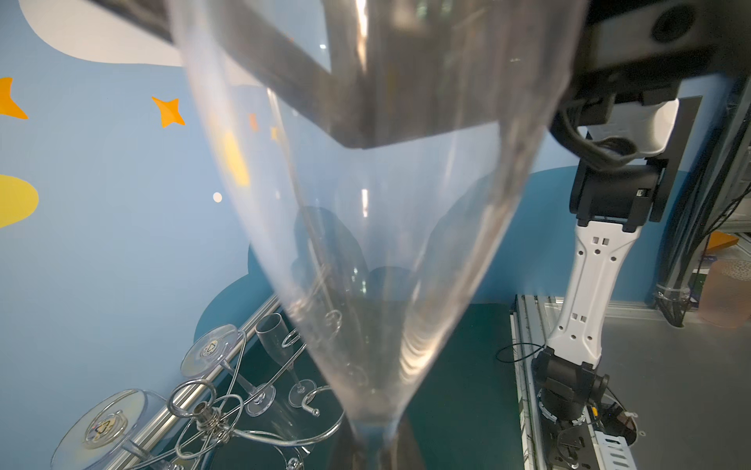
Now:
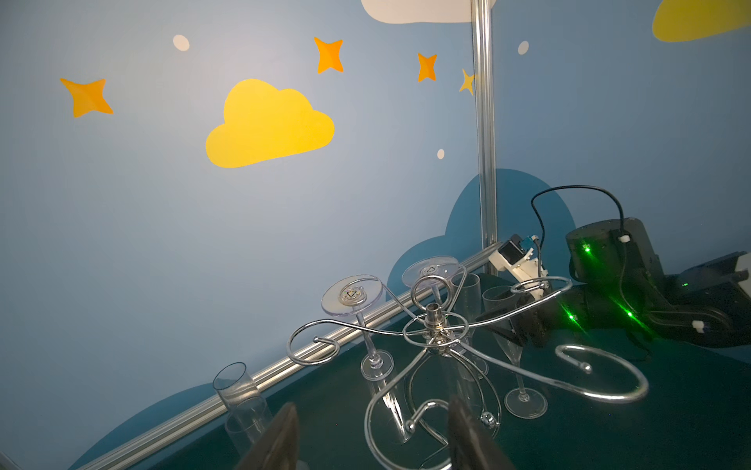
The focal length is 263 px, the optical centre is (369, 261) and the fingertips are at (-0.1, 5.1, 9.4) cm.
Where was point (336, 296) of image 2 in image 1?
[80, 442]
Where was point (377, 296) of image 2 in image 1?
[142, 411]
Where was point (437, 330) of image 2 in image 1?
[212, 426]
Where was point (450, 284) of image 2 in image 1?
[227, 366]
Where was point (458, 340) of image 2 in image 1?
[232, 428]
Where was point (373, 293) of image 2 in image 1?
[135, 410]
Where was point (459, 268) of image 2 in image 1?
[237, 338]
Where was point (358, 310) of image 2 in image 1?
[121, 441]
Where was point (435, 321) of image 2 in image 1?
[208, 419]
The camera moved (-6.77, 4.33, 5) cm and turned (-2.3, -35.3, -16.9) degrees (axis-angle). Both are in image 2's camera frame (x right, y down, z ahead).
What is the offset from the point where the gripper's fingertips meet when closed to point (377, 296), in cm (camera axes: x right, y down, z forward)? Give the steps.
Same point in image 1: (142, 411)
Lens distortion: small
Without the rotation = (142, 411) rotated by (2.3, 35.3, 16.9) degrees = (322, 328)
Disparity in x = 322 − 377 = -55 px
Pixels from centre = 322 − 369 = -47 px
Depth = (focal length × move right − pixels from centre × move ahead) / disparity = (263 × (-6.77) − (-47) × 5) / (-55) = (-1780.51 − (-235)) / (-55) = -1545.51 / (-55) = 28.1 cm
Right of the camera ≈ 0.9 cm
Down from the camera ≈ 3.4 cm
Offset = (right, down, depth) − fingertips = (0.9, 3.4, 28.1) − (-0.1, 5.1, 9.4) = (1.0, -1.7, 18.7) cm
Between the fingers? no
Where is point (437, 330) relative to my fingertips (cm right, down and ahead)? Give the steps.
Same point in image 1: (212, 426)
Lens distortion: small
Without the rotation = (212, 426) rotated by (2.3, 35.3, 16.9) degrees = (358, 364)
Disparity in x = 358 − 437 = -79 px
Pixels from centre = 358 − 369 = -11 px
Depth = (focal length × move right − pixels from centre × move ahead) / disparity = (263 × (-6.77) − (-11) × 5) / (-79) = (-1780.51 − (-55)) / (-79) = -1725.51 / (-79) = 21.8 cm
Right of the camera ≈ 5.6 cm
Down from the camera ≈ 5.3 cm
Offset = (right, down, depth) − fingertips = (5.6, 5.3, 21.8) − (-0.1, 5.1, 9.4) = (5.7, 0.2, 12.4) cm
Between the fingers? no
